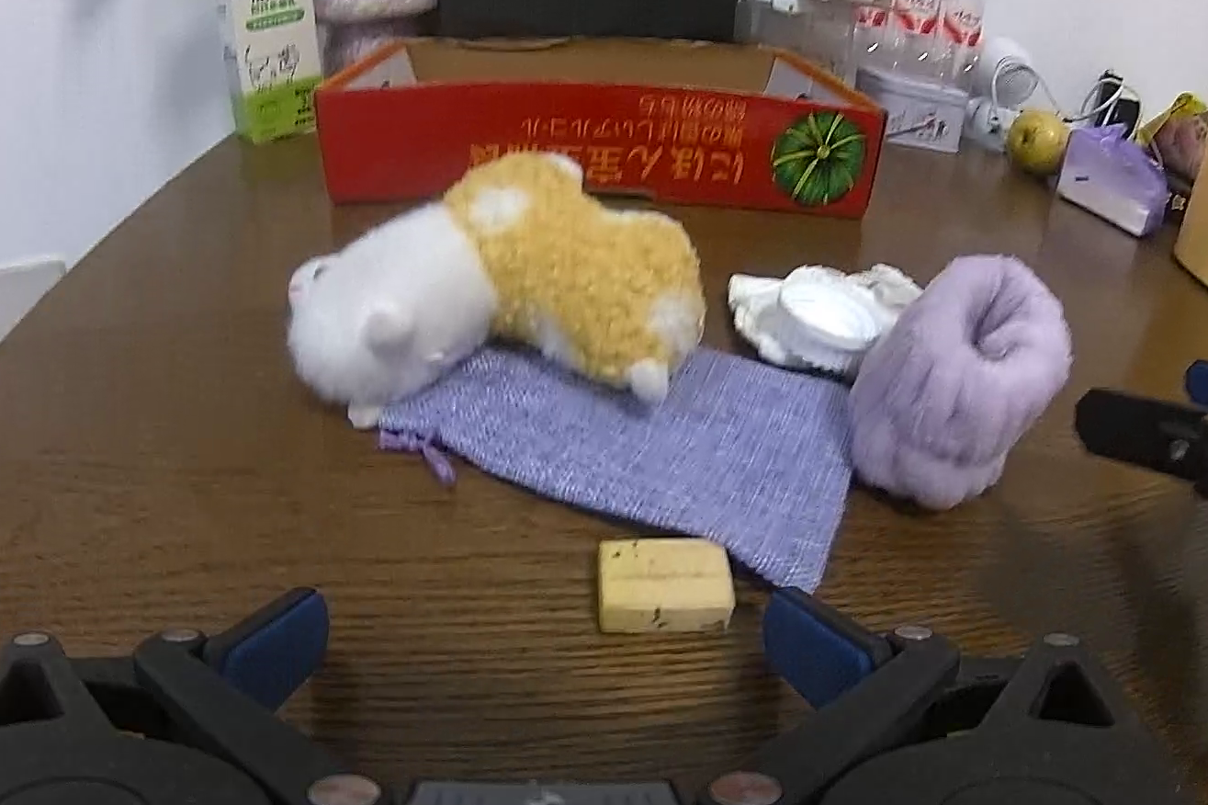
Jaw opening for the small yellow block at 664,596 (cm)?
3.3 cm
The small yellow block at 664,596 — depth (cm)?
15.4 cm
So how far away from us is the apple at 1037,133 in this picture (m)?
0.495 m
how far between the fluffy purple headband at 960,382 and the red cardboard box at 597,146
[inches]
10.1 in
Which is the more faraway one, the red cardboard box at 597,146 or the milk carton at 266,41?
the milk carton
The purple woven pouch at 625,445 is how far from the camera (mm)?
203 mm
